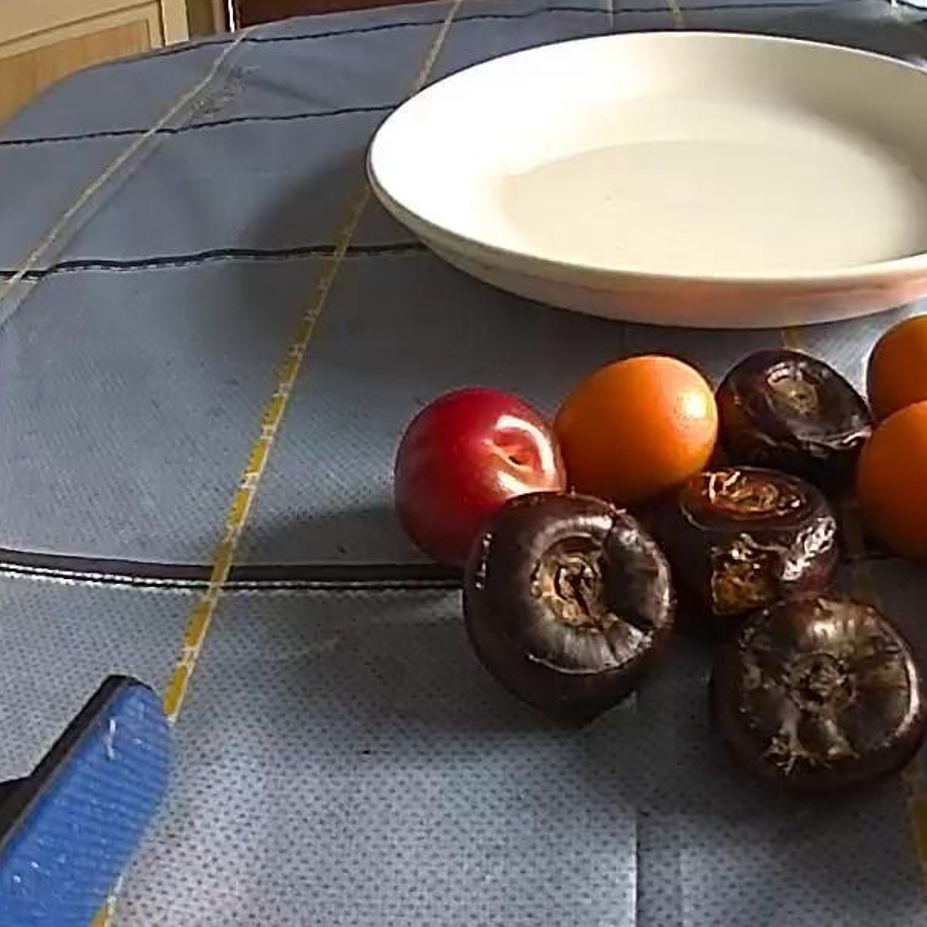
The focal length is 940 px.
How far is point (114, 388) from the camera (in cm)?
29.6
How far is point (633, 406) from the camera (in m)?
0.222
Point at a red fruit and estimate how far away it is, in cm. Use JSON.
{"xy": [477, 448], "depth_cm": 20.7}
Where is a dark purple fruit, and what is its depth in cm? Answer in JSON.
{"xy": [570, 607], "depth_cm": 18.4}
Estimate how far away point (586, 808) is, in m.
0.171
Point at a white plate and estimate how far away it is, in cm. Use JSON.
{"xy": [682, 178], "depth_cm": 37.2}
